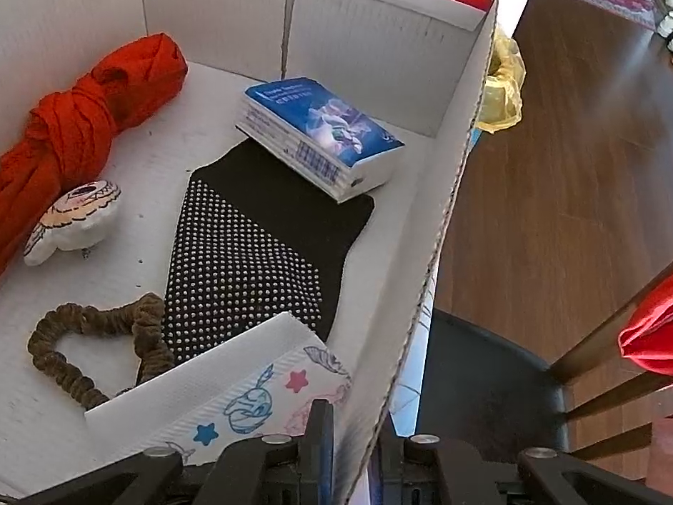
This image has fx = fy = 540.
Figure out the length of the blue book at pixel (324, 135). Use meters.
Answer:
Around 0.083 meters, longest side.
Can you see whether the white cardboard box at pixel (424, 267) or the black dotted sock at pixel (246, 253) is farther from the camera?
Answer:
The black dotted sock is further.
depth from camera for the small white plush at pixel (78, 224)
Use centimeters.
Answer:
21.0 centimeters or so.
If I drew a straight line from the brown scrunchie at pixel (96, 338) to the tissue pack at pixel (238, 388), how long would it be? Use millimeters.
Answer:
The distance is about 85 millimeters.
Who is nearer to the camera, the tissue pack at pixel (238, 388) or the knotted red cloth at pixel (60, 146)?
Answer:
The tissue pack is the nearer one.
